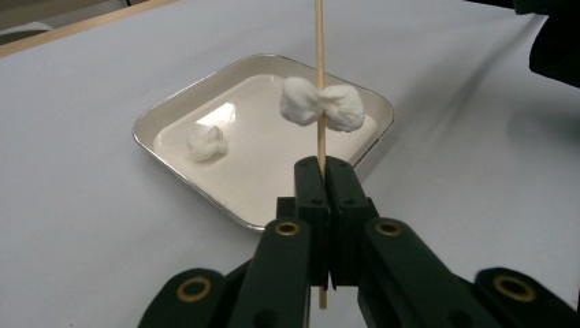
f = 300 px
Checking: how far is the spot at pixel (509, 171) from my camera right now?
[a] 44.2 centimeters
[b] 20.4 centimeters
[b]
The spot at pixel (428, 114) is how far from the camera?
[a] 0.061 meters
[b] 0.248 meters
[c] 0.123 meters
[b]
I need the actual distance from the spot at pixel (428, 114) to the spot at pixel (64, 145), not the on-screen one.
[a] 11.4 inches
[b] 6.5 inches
[a]
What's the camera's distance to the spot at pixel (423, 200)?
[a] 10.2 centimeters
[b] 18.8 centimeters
[b]
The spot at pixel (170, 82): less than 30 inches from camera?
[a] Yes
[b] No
[a]
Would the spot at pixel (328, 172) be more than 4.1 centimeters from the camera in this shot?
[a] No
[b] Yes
[b]
